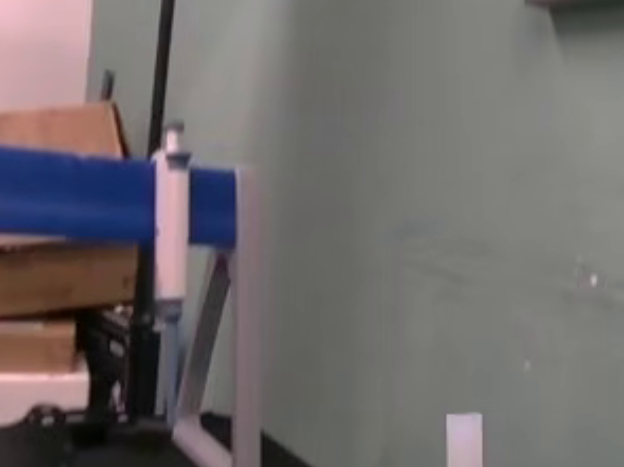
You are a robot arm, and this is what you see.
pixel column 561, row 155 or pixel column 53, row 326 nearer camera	Pixel column 561, row 155.
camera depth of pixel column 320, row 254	1.37 metres.
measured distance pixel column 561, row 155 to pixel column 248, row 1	0.93 metres.
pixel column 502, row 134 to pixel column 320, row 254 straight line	0.46 metres.
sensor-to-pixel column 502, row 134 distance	0.98 metres.
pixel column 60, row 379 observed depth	1.83 metres.
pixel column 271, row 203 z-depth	1.52 metres.
